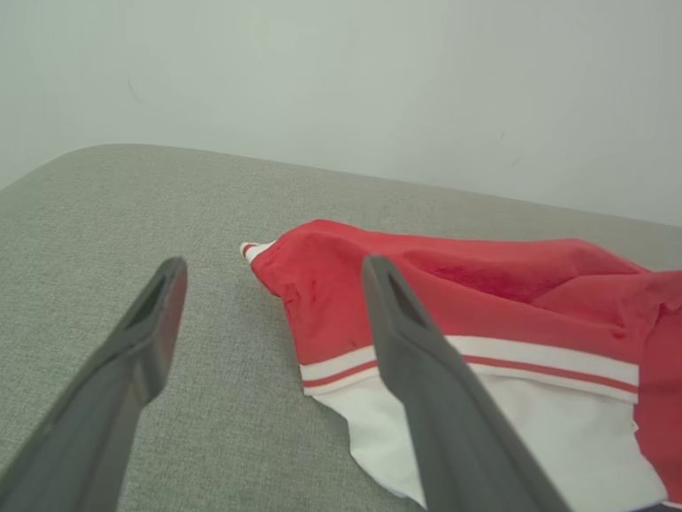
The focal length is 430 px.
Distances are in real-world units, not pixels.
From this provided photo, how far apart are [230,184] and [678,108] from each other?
2.003 feet

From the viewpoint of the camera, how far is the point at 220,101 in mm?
612

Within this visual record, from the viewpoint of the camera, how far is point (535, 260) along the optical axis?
0.847 feet

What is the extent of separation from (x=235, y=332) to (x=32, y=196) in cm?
25.9

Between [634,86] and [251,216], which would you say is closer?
[251,216]

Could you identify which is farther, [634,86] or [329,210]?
[634,86]

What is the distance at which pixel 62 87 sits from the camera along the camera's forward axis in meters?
0.593

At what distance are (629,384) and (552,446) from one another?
52 millimetres

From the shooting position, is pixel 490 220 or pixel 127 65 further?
pixel 127 65

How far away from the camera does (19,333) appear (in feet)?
0.708

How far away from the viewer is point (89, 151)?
1.513 ft

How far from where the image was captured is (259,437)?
201 millimetres

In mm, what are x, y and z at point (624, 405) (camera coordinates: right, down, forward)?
(130, 69, 216)

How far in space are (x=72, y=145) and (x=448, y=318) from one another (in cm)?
67.7

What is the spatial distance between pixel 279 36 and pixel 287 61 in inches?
1.29

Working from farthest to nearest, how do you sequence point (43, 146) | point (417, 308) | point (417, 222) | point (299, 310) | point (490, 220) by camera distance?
point (43, 146) > point (490, 220) > point (417, 222) > point (299, 310) > point (417, 308)

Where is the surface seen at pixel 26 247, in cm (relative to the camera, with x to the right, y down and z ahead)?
(-22.9, -0.6, 27.8)

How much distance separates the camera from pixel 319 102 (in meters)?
0.616

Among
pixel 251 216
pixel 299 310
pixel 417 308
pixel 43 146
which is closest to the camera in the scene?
pixel 417 308

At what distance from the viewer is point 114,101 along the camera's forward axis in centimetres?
60.7

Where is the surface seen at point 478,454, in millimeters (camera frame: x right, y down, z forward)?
(20, 29, 66)

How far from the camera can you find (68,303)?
0.239 m

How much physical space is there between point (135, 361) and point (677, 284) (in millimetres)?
264
